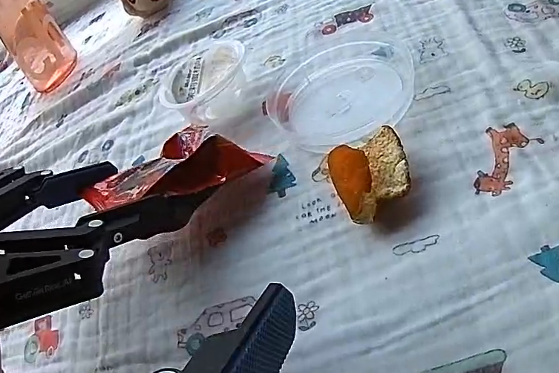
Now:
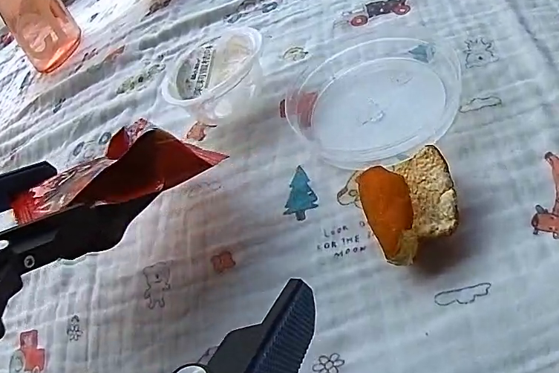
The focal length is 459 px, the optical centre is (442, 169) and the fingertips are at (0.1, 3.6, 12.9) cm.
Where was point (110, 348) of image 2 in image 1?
[120, 320]
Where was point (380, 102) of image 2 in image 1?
[347, 97]
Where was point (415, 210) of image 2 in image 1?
[375, 180]
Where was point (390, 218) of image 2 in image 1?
[353, 185]
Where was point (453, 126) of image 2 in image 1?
[408, 112]
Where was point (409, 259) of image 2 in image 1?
[370, 218]
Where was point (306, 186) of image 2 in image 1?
[286, 170]
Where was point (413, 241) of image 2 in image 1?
[372, 202]
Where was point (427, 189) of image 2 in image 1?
[385, 162]
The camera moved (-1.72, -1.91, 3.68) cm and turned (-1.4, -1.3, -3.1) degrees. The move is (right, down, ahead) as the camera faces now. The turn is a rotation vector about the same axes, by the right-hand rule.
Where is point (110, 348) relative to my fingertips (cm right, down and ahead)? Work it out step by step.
Match in image 1: (120, 320)
Lens distortion: too large to triangulate
Estimated depth ~ 17.3 cm
Right of the camera ~ -16.7 cm
Down from the camera ~ 9.0 cm
From the fingertips = (right, down, depth) - fingertips = (-16.7, 9.0, 17.3) - (0.1, 3.6, 12.9) = (-16.8, 5.4, 4.4) cm
Between the fingers? no
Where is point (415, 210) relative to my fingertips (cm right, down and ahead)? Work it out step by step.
Match in image 1: (375, 180)
Lens distortion: small
With the camera's turn undone = (375, 180) rotated by (1.4, 1.3, 3.1) degrees = (385, 165)
Shift in y = 165 - 210 = -45 px
Pixels from centre = 165 - 169 = -4 px
Depth = (focal length * move down - pixels from centre * move ahead) / shift = (459 * (-1.91) - (-4) * 3.68) / (-45) = (-876.69 - (-14.72)) / (-45) = -861.97 / (-45) = 19.2 cm
Right of the camera = (x - centre x) * depth / focal length = (415 - 442) * 19.2 / 459 = -1.1 cm
Down from the camera = (y - centre y) * depth / focal length = (210 - 169) * 19.2 / 459 = 1.7 cm
From the fingertips = (right, down, depth) - fingertips = (-1.1, 1.7, 19.2) - (0.1, 3.6, 12.9) = (-1.2, -1.9, 6.3) cm
Between the fingers? no
